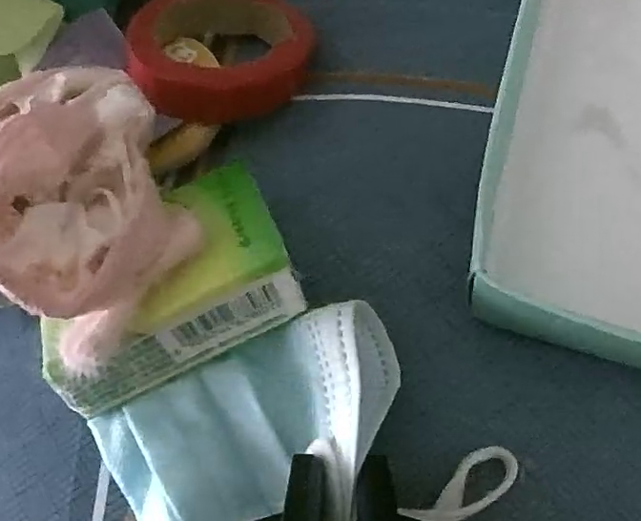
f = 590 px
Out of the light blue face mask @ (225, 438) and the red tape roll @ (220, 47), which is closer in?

light blue face mask

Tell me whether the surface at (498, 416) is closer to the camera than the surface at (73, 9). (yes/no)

yes

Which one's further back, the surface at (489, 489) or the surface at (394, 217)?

surface at (394, 217)

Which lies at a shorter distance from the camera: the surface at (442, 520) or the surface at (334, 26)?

surface at (442, 520)

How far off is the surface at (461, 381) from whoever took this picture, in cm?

14.1

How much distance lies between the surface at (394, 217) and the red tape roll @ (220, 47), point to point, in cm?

9.0

